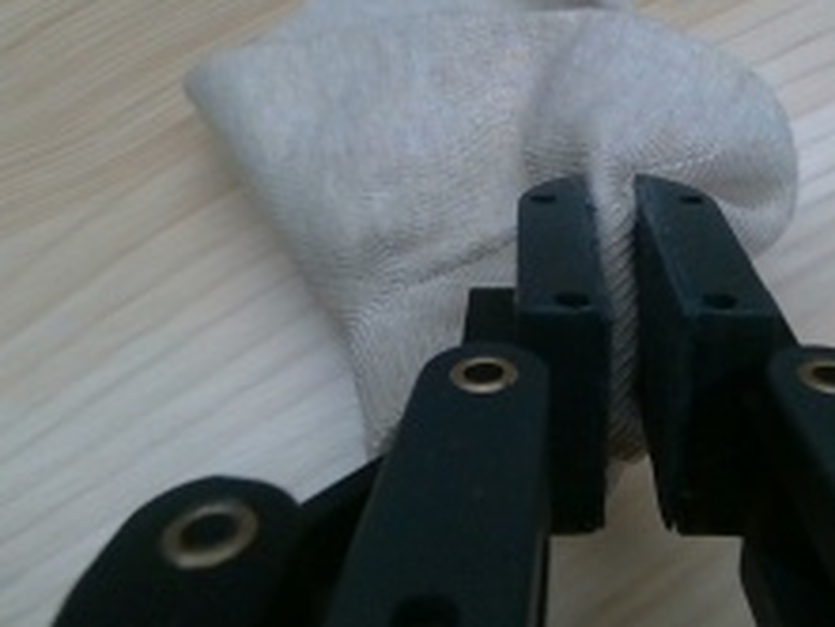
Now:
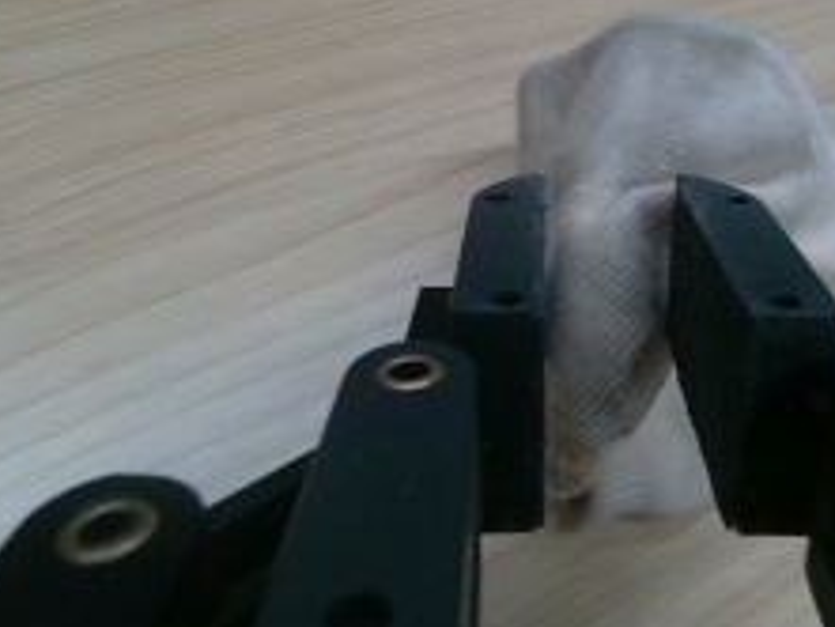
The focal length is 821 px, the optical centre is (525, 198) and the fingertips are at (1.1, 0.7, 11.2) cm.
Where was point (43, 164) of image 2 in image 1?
[106, 77]
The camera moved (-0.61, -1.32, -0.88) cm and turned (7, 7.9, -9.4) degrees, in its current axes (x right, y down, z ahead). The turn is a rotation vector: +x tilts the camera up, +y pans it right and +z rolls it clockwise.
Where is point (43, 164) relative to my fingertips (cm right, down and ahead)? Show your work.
In image 1: (106, 77)
Lens distortion: small
With the camera's turn undone = (106, 77) rotated by (-7, -7.9, 9.4) degrees = (-20, 91)
Shift in y = 91 - 164 = -73 px
Pixels from centre = 91 - 198 = -107 px
Depth = (focal length · move down - pixels from centre · move ahead) / shift = (821 · (-1.32) - (-107) · (-0.88)) / (-73) = (-1083.72 - 94.16) / (-73) = -1177.88 / (-73) = 16.1 cm
Right of the camera = (x - centre x) · depth / focal length = (43 - 525) · 16.1 / 821 = -9.5 cm
Down from the camera = (y - centre y) · depth / focal length = (164 - 198) · 16.1 / 821 = -0.7 cm
From the fingertips = (right, down, depth) - fingertips = (-9.5, -0.7, 16.1) - (1.1, 0.7, 11.2) = (-10.6, -1.4, 4.9) cm
Would closing now pinch that exact spot? no
